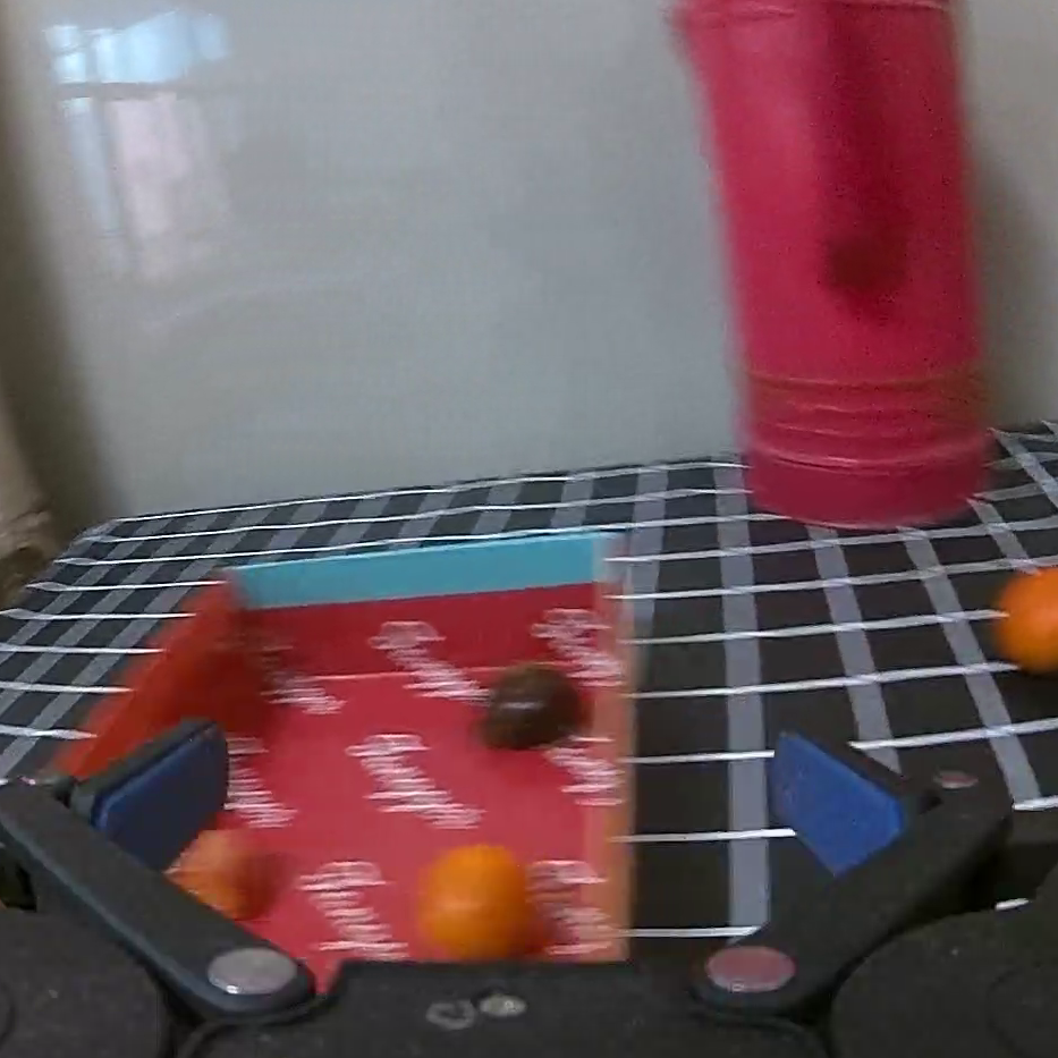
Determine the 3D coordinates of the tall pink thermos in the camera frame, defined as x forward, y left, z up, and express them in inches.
(12.3, -5.5, 5.5)
